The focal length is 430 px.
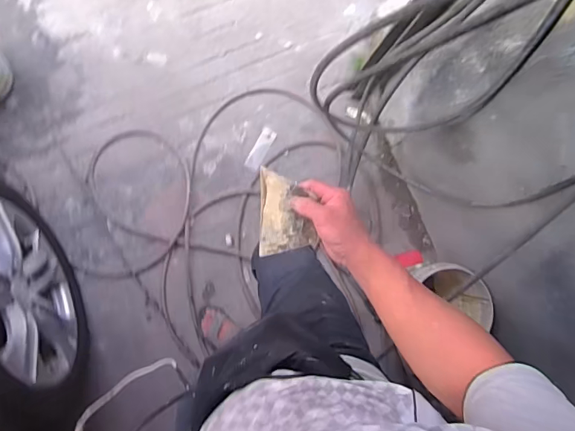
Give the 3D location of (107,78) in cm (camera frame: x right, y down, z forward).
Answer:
(-58.0, -44.3, 137.5)

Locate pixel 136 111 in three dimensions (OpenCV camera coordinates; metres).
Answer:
(-0.489, -0.336, 1.381)

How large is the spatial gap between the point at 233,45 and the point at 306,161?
0.478 m

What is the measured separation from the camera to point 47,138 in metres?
1.314

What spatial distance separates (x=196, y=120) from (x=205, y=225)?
34.3 cm

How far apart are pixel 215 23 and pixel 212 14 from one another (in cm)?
3.3

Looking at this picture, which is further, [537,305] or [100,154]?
[100,154]

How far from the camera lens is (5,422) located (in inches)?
32.25

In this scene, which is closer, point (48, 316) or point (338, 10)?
point (48, 316)

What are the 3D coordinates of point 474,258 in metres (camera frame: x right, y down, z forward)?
(0.545, 0.126, 1.242)

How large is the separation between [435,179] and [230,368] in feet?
2.960

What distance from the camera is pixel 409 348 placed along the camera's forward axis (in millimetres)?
505

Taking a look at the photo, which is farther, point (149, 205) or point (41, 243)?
point (149, 205)

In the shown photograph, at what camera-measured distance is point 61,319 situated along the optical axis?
3.586 ft

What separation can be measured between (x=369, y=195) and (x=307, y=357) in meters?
0.980

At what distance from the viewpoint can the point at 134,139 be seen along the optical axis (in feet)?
4.467

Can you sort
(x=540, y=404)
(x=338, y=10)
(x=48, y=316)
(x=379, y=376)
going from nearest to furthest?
(x=540, y=404), (x=379, y=376), (x=48, y=316), (x=338, y=10)

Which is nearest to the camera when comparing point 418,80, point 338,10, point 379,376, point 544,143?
point 379,376

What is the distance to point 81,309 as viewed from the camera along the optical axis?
122.8cm

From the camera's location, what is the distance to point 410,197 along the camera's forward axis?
146.6cm

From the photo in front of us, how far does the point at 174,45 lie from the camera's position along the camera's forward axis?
55.73 inches

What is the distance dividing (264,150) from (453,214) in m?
0.623

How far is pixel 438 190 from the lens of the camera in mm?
1252
